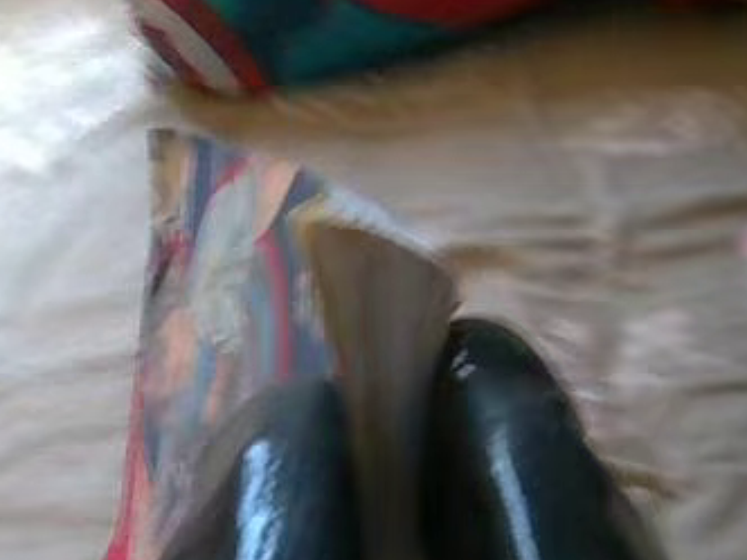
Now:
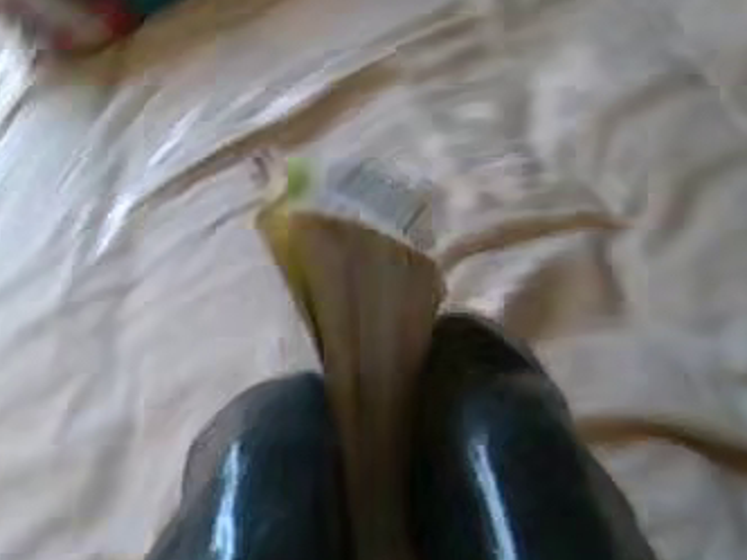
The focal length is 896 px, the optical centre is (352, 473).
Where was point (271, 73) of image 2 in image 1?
[388, 204]
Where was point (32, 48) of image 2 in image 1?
[154, 68]
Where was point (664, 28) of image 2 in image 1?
out of view
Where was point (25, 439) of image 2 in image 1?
[70, 475]
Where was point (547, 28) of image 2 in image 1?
[652, 282]
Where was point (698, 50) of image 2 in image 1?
out of view
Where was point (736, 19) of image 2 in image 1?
out of view
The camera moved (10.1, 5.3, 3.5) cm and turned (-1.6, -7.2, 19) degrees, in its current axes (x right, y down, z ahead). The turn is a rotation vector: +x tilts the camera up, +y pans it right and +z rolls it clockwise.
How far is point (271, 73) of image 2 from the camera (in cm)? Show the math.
In image 1: (388, 204)
Lens distortion: small
With the camera's turn undone = (388, 204) rotated by (1.6, 7.2, -19) degrees = (405, 159)
Disparity in x = 405 - 271 = 134 px
Pixels from centre = 405 - 352 = 53 px
Depth = (focal length * move right - pixels from centre * move ahead) / disparity = (896 * 10.1 - 53 * 3.5) / 134 = (9049.6 - 185.5) / 134 = 8864.1 / 134 = 66.2 cm
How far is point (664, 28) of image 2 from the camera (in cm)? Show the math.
In image 1: out of view, so can't triangulate
Depth ≈ 47.6 cm
